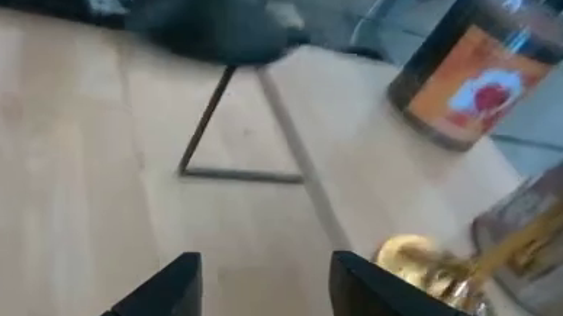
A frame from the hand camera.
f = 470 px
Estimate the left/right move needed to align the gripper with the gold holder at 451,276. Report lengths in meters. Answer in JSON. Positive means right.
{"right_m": 0.093}
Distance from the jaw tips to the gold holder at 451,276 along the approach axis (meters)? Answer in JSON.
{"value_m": 0.087}
